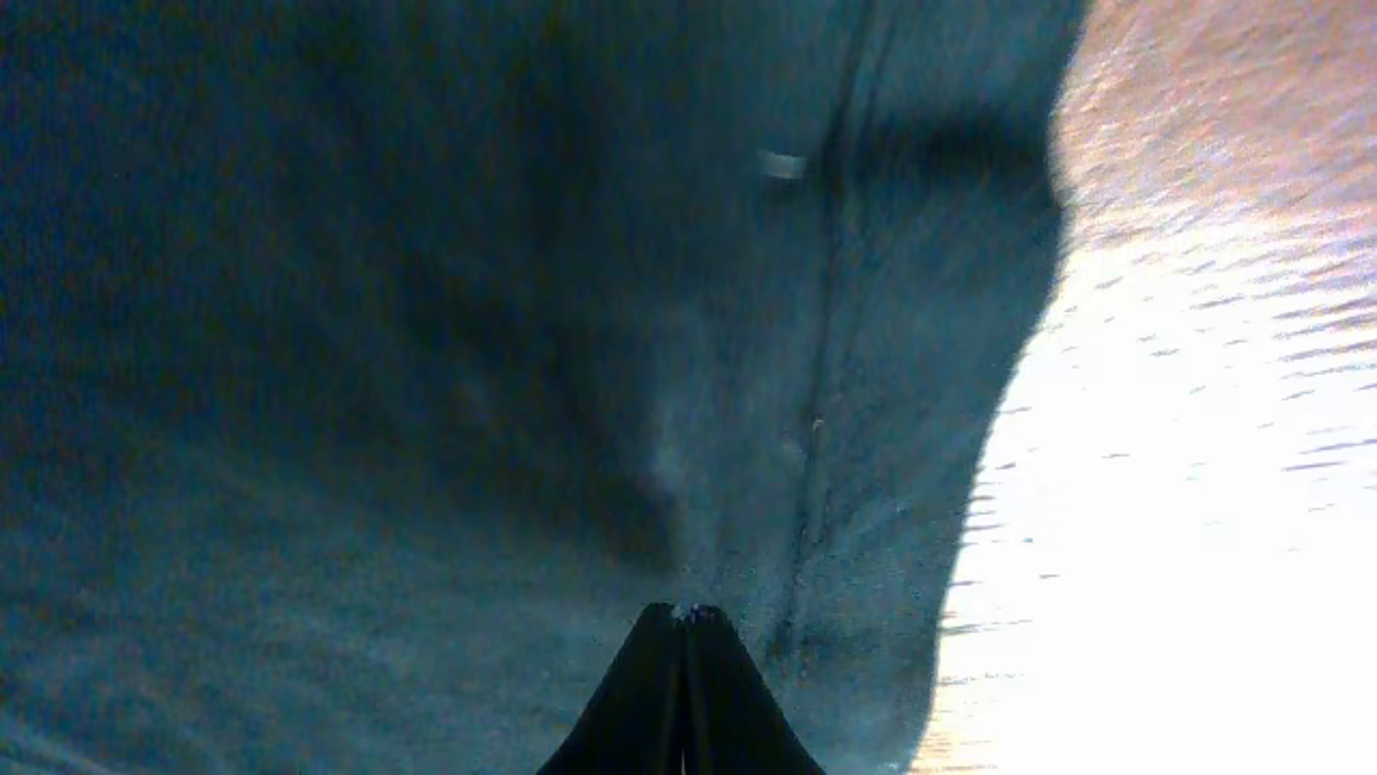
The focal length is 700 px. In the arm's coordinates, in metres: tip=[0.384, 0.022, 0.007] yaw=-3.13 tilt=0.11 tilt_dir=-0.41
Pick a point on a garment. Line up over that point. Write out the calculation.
Garment: pixel (489, 369)
Going straight down, the gripper lands at: (690, 575)
Gap right in the image ≈ -0.029 m
Gap up in the image ≈ 0.032 m
Image right, in the arm's axes = (cos(yaw), sin(yaw)) = (cos(-3.13), sin(-3.13)) = (-1.000, -0.012)
Image up, in the arm's axes = (-sin(yaw), cos(yaw)) = (0.012, -1.000)
Move = gap right × image right + gap up × image up = -0.029 × (-1.000, -0.012) + 0.032 × (0.012, -1.000) = (0.029, -0.032) m
Target = tip + move = (0.384, 0.022) + (0.029, -0.032) = (0.413, -0.010) m
Length of the move = √(0.029² + (-0.032)²) = 0.043 m
Lined up to begin with (within 0.02 m)? 0.043 ≥ 0.02, so no
